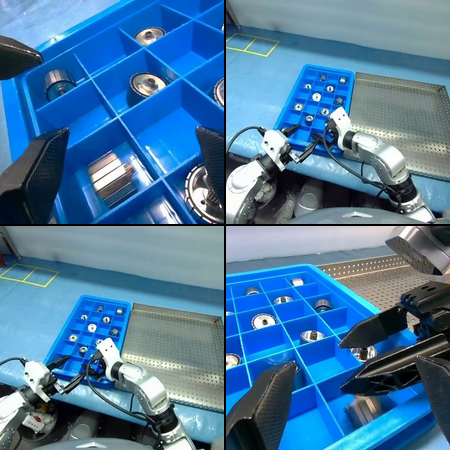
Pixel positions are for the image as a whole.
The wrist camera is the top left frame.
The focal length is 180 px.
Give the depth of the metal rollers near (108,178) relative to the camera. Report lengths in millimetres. 122
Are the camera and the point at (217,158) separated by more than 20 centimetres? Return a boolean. false
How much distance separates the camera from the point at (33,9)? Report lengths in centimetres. 43.9
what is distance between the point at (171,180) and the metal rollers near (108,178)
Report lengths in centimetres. 4.0
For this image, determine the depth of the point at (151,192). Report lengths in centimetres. 11.3
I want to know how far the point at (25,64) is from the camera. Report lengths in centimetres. 10.2
